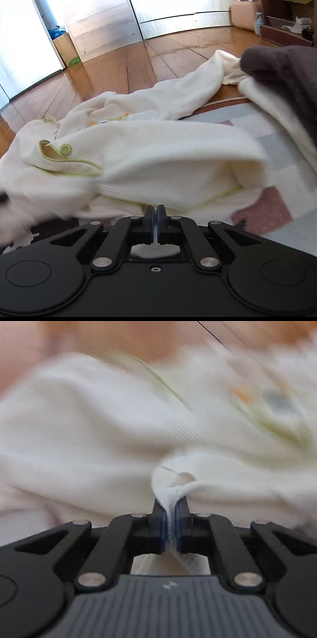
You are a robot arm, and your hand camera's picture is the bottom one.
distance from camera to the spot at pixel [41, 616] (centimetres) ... 5.2
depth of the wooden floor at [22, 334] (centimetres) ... 51.8
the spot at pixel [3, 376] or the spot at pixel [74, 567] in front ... spot at pixel [74, 567]
